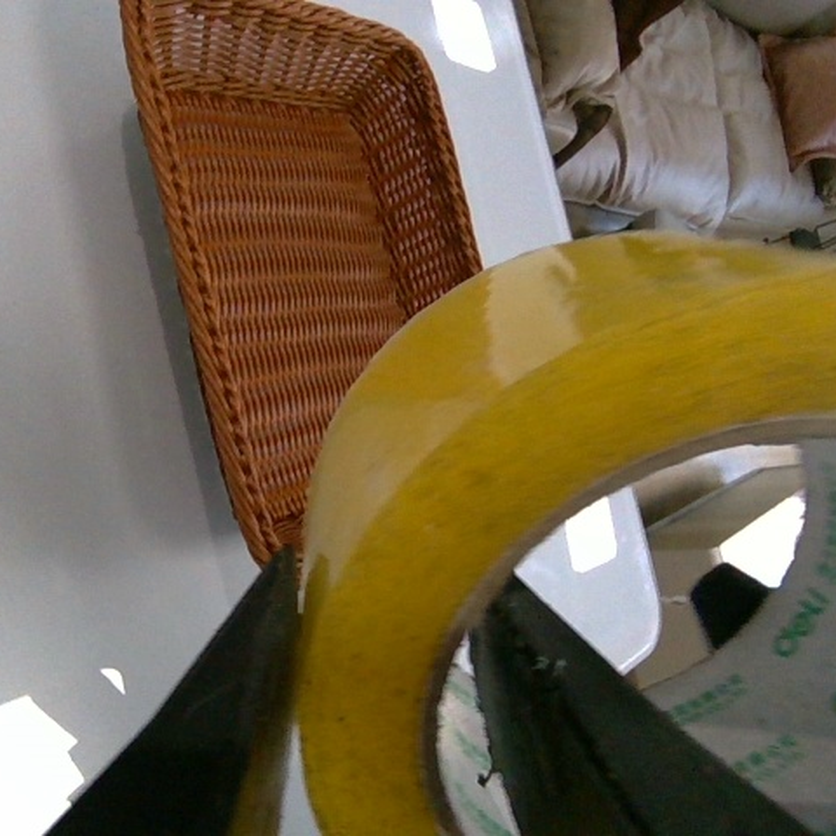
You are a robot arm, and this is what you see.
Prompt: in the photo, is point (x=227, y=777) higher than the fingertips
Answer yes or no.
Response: No.

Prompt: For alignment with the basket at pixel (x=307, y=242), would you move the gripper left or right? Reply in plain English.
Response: Compared with the jaws, the basket at pixel (x=307, y=242) is off to the left.

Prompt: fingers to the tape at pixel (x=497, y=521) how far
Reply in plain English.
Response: The gap between the jaw tips and the tape at pixel (x=497, y=521) is about 1.3 inches.

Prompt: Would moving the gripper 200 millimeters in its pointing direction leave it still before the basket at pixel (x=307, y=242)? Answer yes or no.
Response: Yes

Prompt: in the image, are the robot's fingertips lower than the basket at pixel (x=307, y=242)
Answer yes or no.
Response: Yes.

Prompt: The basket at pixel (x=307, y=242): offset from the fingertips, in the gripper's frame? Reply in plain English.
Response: The hand-frame displacement from the fingertips to the basket at pixel (x=307, y=242) is 0.7 inches left, 2.2 inches down and 15.3 inches forward.

